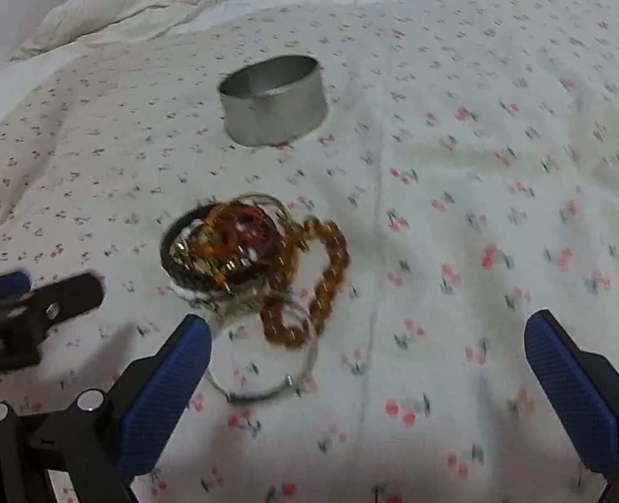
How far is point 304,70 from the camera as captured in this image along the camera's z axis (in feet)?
1.172

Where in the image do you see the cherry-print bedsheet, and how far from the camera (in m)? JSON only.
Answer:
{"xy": [554, 198], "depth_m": 0.206}

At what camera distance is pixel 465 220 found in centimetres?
20.9

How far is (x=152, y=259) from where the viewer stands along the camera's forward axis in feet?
0.890

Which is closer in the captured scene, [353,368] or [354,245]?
[353,368]

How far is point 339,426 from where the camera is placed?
0.155m

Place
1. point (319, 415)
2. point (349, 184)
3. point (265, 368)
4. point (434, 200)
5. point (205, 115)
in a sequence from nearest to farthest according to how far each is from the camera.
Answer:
point (319, 415) < point (265, 368) < point (434, 200) < point (349, 184) < point (205, 115)

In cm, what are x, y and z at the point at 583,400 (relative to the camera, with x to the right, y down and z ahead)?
(5.9, 3.6, 6.5)

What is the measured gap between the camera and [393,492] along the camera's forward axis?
0.128 meters

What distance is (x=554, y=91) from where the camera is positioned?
0.847ft

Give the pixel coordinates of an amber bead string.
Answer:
(328, 286)

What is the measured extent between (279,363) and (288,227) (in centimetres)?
9.5

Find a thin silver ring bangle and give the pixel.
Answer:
[260, 386]

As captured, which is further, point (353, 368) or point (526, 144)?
point (526, 144)

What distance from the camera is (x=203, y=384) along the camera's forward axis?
0.190 meters

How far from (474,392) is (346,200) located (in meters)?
0.148

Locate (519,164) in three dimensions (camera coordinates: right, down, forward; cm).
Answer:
(14.1, -5.7, 23.0)

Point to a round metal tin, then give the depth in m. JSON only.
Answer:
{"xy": [275, 100], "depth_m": 0.303}

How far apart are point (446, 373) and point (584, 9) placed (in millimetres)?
518

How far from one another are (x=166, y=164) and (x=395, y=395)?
0.941 ft

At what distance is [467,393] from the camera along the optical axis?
0.146 meters
